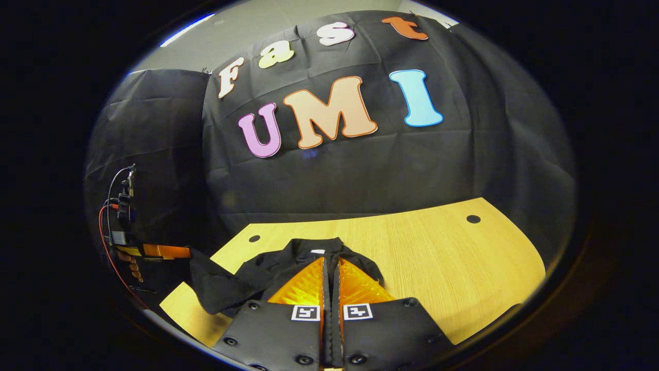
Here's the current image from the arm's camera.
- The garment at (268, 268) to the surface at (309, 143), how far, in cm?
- It comes to 58.3 cm.
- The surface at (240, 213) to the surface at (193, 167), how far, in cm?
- It comes to 49.2 cm.
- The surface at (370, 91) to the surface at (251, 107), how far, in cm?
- It comes to 60.2 cm.
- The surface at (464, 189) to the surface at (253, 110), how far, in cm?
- It comes to 108.1 cm.
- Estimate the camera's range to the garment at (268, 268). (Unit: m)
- About 0.447 m.
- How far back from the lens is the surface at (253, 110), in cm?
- Somewhere near 70.8 cm.
